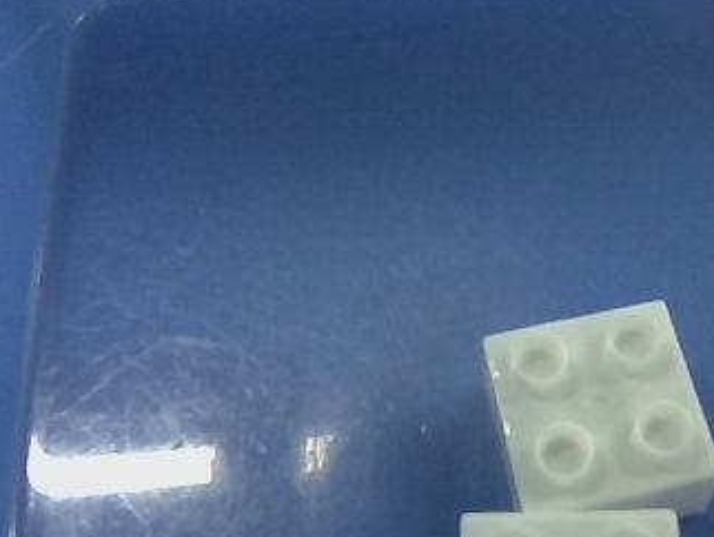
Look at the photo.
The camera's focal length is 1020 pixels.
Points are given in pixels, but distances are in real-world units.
The distance separating the point at <573, 27> and the point at <460, 249> is roughly 0.064 meters.
From the point at <145, 94> to the point at <644, 280> it is 0.118 meters.
The estimated depth of the point at <23, 145> from the camera is 0.224 meters.
From the viewpoint of this photo, the point at <127, 387> is 0.199 meters away.
The point at <25, 471> lies at roughly 0.193 meters from the camera.
Looking through the camera, the point at <460, 249> is about 0.204 meters away.
The point at <25, 471> and the point at <127, 387> sit about 0.022 meters from each other.
From where the picture was taken, the point at <573, 27> is about 0.230 meters away.
